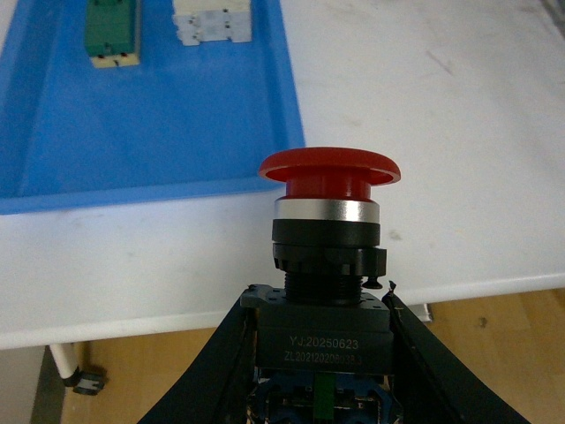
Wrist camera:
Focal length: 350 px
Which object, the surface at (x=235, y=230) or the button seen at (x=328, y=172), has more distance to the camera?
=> the surface at (x=235, y=230)
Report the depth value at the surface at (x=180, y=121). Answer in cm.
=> 33.6 cm
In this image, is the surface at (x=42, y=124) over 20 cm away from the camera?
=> yes
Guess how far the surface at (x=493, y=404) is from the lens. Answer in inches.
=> 2.5 in
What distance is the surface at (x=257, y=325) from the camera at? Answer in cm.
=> 8.2 cm
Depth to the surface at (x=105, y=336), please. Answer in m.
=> 0.259 m
